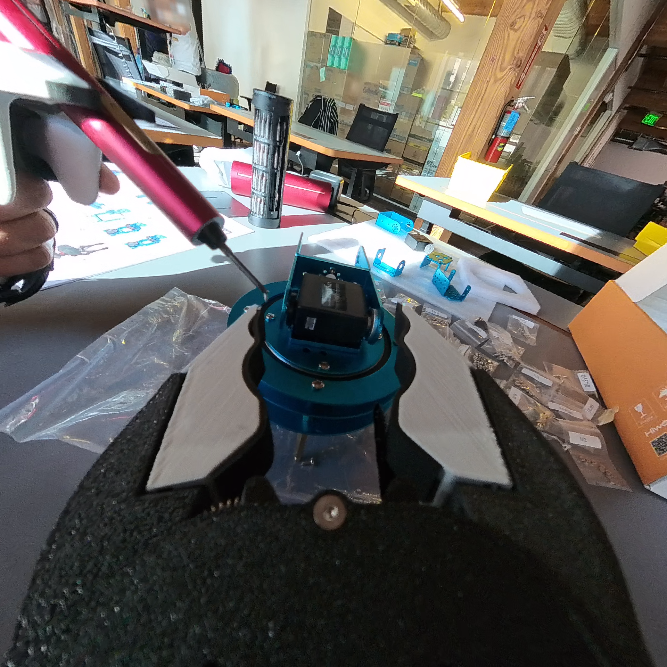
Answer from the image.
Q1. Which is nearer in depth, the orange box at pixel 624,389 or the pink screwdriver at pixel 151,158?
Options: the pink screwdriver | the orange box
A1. the pink screwdriver

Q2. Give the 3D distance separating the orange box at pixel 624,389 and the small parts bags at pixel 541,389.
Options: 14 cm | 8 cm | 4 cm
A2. 8 cm

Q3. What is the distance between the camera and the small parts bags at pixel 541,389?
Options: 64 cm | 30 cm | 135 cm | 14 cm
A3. 30 cm

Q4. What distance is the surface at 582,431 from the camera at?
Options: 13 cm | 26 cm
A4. 26 cm

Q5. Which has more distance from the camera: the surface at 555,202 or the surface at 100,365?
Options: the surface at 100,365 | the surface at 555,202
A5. the surface at 555,202

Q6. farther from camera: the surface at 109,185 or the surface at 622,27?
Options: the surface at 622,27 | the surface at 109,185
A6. the surface at 622,27

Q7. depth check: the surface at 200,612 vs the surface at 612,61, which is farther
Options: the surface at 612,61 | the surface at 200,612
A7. the surface at 612,61

